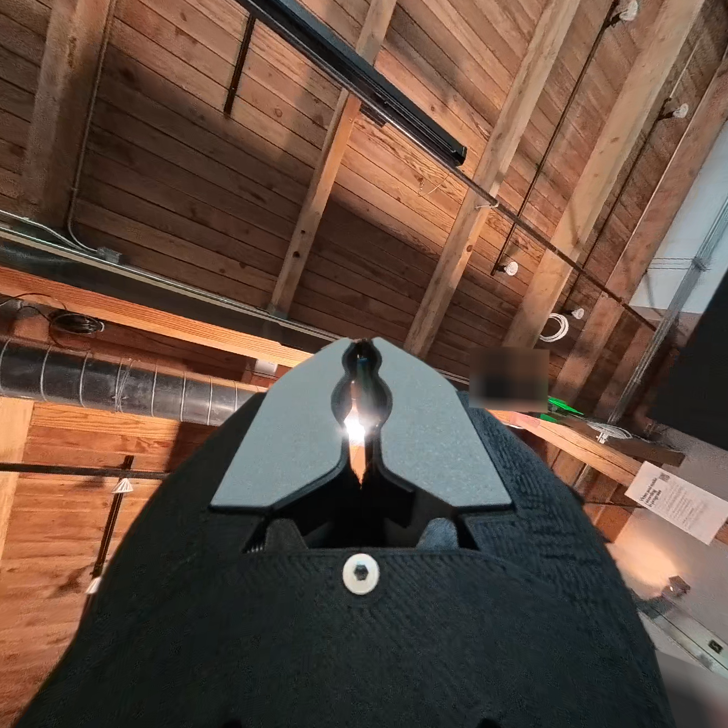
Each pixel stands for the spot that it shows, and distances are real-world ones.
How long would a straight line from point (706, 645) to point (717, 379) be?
6578 millimetres

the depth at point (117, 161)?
1708 millimetres

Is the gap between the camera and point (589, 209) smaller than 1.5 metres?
No

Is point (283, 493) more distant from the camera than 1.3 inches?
Yes

